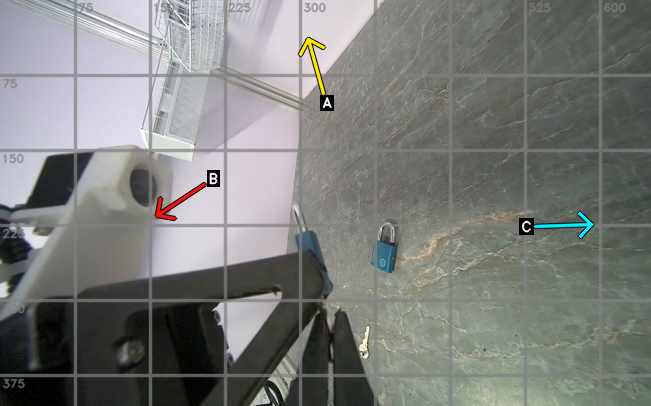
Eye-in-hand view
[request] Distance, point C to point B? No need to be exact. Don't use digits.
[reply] twenty-eight centimetres
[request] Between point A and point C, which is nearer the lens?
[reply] point C
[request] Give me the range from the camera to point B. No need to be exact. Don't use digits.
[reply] thirteen centimetres
